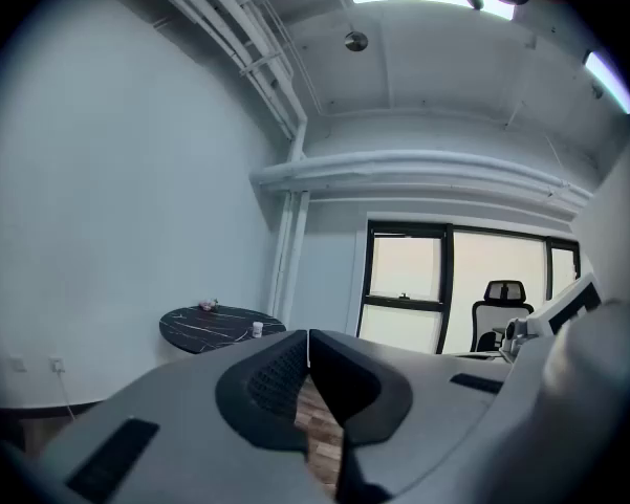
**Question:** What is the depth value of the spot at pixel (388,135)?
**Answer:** The camera is 60.5 inches from the spot at pixel (388,135).

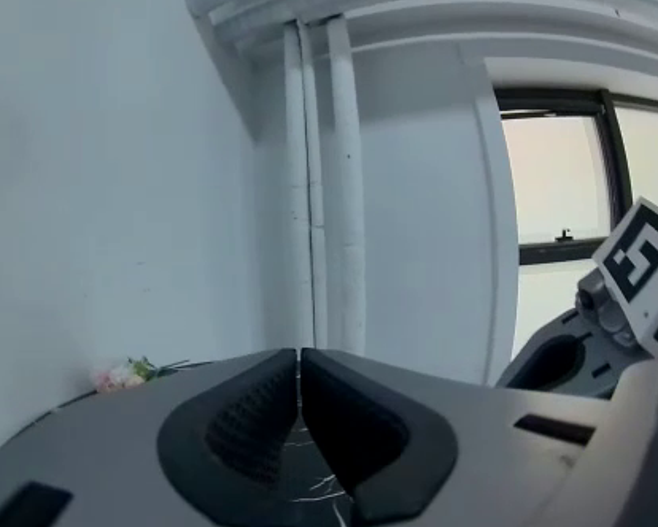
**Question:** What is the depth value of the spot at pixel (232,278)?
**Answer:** The camera is 38.0 inches from the spot at pixel (232,278).

